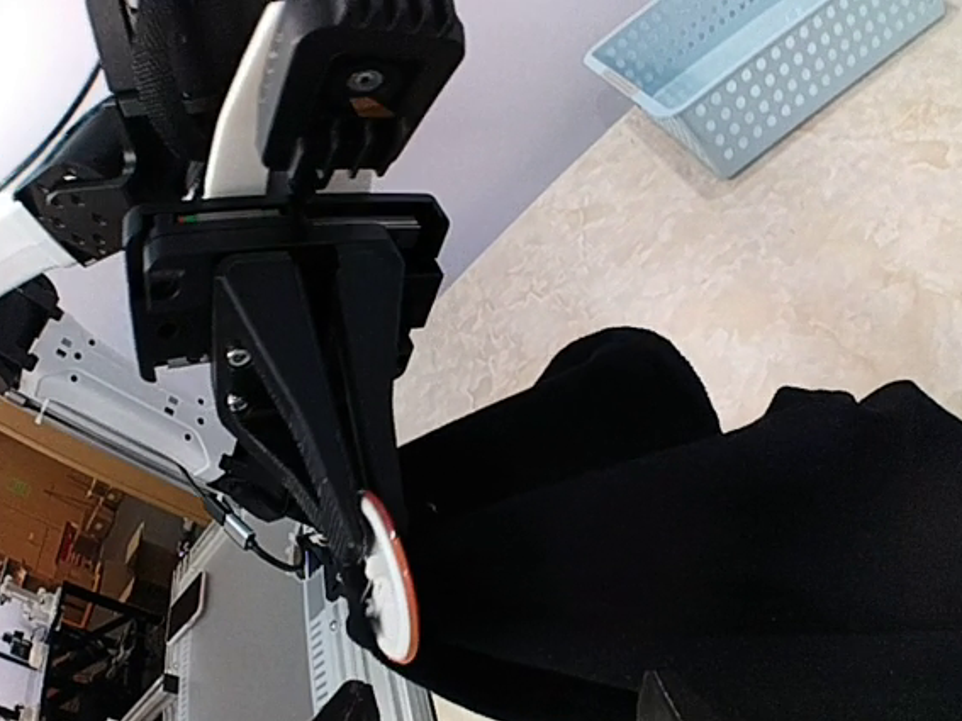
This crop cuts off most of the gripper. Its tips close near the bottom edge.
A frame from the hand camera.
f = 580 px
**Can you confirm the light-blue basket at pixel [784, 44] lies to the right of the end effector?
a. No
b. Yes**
b.

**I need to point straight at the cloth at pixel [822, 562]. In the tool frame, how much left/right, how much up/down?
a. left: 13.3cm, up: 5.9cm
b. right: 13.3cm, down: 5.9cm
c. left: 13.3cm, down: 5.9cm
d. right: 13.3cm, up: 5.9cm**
b.

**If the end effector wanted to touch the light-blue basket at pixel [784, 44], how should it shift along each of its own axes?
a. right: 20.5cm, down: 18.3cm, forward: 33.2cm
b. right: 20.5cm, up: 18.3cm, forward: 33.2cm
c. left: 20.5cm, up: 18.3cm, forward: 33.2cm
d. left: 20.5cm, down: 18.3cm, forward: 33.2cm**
b.

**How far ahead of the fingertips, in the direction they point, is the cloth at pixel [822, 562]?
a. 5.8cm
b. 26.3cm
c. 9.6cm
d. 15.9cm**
c.

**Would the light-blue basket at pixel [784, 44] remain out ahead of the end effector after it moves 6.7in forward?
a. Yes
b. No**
a.

